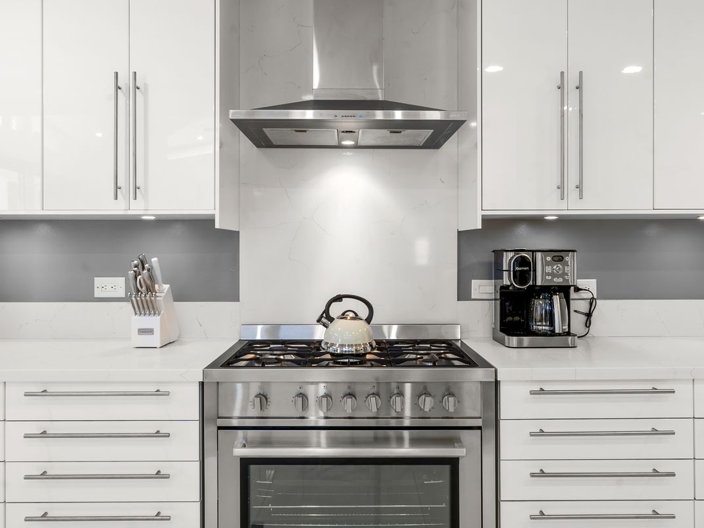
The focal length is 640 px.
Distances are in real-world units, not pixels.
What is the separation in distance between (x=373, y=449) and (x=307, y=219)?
3.53 feet

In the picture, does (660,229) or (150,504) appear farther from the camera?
(660,229)

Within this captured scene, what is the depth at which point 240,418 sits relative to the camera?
2101 millimetres

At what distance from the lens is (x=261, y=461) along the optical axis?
2.10m

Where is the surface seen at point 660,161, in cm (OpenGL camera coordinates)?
(112, 37, -233)

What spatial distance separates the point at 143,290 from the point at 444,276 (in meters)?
1.24

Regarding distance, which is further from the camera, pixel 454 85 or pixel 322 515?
pixel 454 85

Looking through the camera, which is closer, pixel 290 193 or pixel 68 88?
pixel 68 88

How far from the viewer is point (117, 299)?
2763 mm

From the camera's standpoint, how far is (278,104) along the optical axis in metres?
2.73

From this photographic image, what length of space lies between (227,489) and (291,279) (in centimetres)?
95

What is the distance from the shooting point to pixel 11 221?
2.74 metres

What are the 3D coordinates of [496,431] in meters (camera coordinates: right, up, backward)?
(0.47, -0.55, -2.11)

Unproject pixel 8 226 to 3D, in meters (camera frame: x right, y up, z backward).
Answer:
(-1.47, 0.16, -2.74)

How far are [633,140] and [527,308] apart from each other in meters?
0.75

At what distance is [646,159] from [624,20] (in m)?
0.51

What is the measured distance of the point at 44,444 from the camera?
207 cm

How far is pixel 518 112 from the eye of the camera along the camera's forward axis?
233 cm

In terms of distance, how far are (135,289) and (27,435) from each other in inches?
24.6

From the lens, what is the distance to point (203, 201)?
7.73ft

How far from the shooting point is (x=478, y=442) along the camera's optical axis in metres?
2.10
